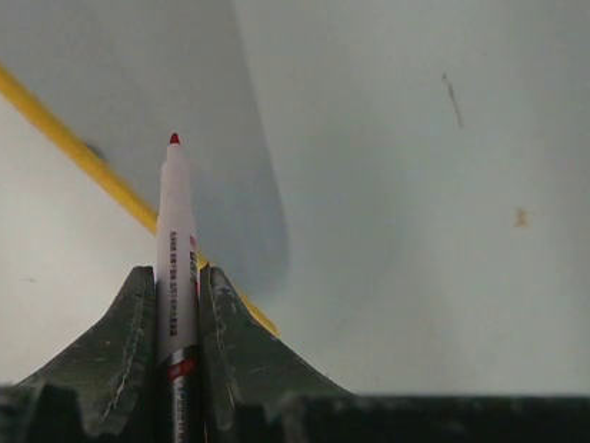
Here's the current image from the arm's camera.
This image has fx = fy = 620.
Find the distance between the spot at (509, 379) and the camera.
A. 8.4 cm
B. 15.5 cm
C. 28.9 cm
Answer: C
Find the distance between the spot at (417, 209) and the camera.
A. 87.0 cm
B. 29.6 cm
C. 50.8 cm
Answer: B
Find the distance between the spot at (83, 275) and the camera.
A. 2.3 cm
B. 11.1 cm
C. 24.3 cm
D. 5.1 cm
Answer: C
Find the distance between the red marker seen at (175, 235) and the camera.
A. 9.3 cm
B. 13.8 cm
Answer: B
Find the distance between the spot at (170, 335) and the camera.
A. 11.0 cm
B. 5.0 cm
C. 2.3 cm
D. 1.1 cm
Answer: A
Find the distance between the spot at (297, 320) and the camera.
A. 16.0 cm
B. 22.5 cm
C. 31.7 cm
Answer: C
